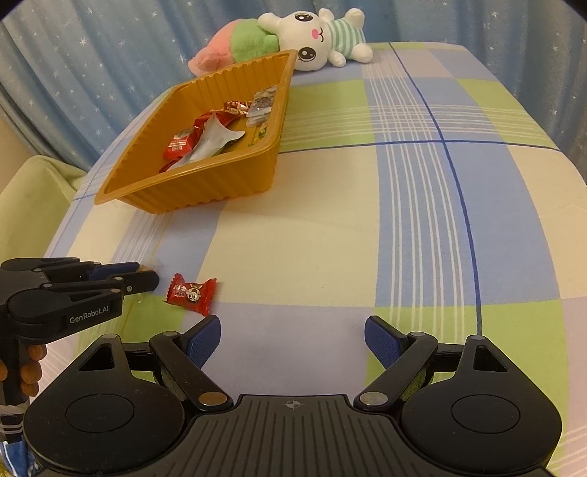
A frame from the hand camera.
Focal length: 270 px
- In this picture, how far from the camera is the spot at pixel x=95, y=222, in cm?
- about 34.5 centimeters
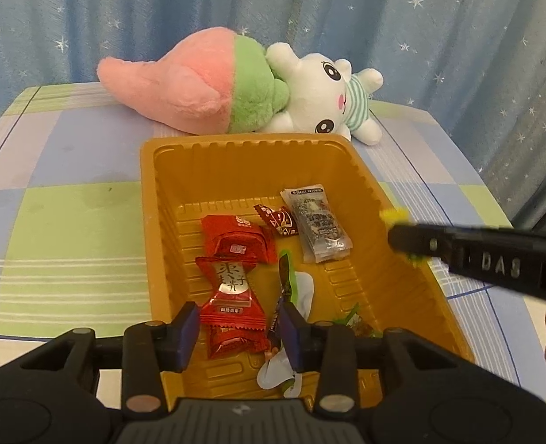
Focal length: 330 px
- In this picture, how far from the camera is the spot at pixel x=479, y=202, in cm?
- about 44.9 centimeters
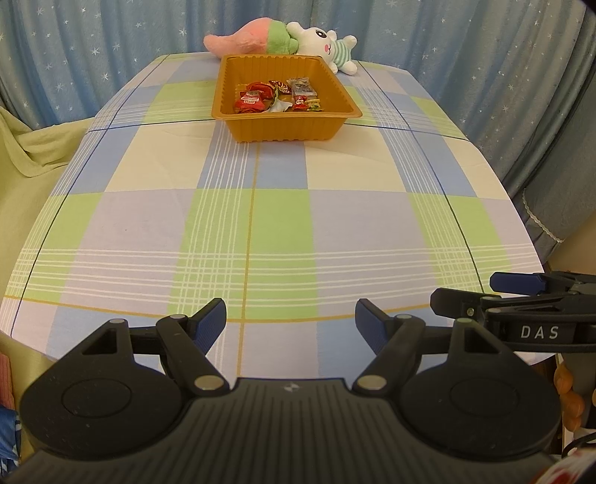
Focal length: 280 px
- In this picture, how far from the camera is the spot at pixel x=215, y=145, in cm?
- about 40.6 centimeters
